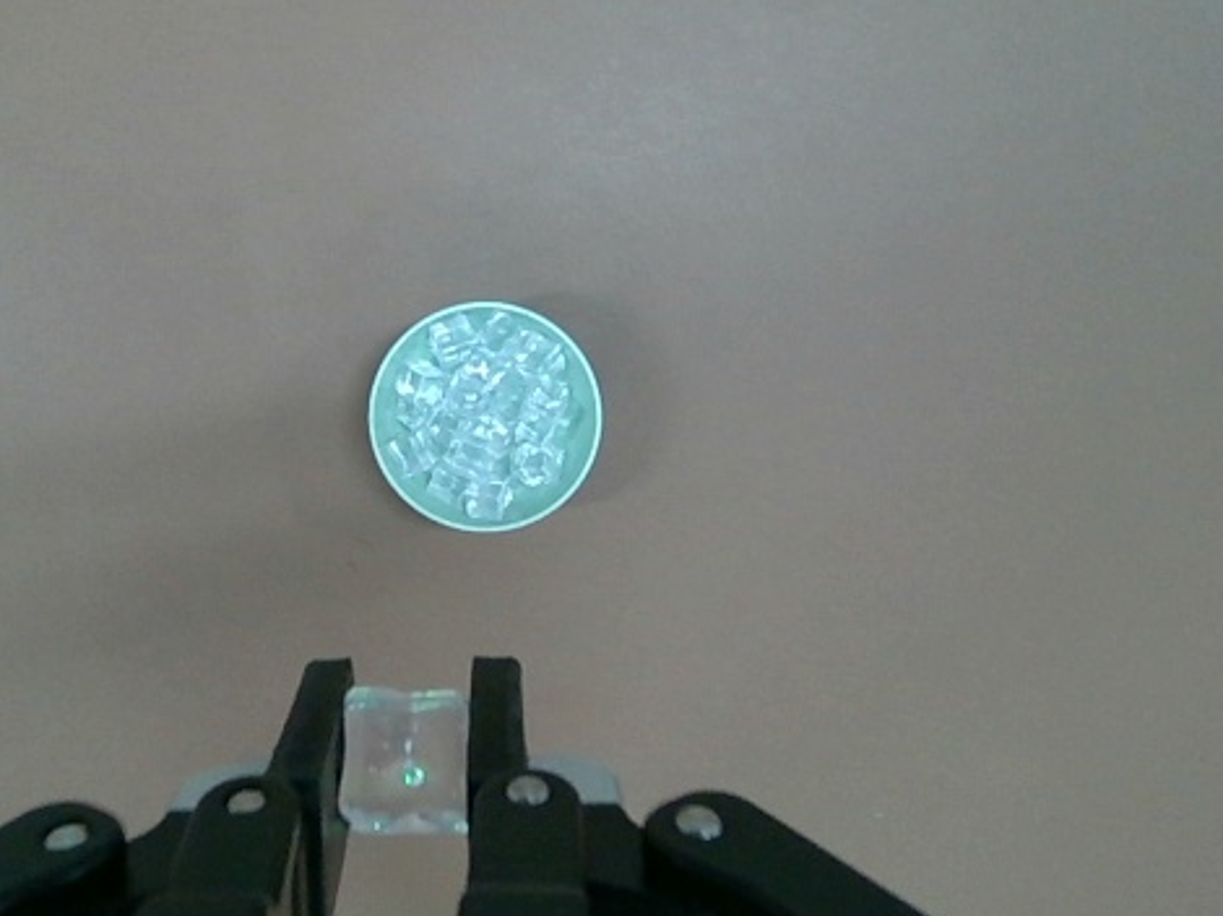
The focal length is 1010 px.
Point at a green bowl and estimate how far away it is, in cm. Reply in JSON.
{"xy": [537, 500], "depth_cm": 58.6}
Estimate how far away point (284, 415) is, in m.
0.635
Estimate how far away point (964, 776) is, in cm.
64.6
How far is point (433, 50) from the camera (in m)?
0.606
